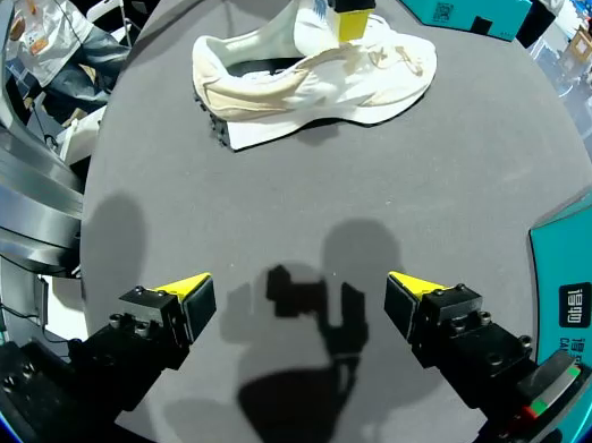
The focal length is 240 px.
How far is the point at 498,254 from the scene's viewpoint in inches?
7.97

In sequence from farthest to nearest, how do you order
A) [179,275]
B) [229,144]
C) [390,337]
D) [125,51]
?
[125,51], [229,144], [179,275], [390,337]

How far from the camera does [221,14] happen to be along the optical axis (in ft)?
1.10

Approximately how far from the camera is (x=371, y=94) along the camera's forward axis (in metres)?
0.21

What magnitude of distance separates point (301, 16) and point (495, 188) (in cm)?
29.8

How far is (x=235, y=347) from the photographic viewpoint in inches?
8.32

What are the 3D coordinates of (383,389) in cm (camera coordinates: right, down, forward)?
(8.6, 17.4, 18.8)

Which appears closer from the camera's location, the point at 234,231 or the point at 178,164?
the point at 234,231

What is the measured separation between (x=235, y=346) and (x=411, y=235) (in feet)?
0.68

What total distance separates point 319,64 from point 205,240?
0.665 feet

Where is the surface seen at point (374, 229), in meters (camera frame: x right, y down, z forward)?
(0.076, 0.009, 0.225)

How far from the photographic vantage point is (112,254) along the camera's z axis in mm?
243

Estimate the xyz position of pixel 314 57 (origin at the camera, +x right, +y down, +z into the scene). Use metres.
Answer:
(0.015, -0.137, 0.167)

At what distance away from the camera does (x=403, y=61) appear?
0.20 m

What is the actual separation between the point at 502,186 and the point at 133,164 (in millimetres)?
488

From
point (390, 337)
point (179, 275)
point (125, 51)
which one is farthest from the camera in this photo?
point (125, 51)

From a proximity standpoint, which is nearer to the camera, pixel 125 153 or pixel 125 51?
pixel 125 153

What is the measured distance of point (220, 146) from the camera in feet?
0.85

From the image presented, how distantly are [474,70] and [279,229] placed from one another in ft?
1.32

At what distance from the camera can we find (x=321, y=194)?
9.35 inches

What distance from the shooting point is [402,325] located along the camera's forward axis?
0.308ft

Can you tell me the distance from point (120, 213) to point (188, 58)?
10.82 inches

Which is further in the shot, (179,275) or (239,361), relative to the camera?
(179,275)
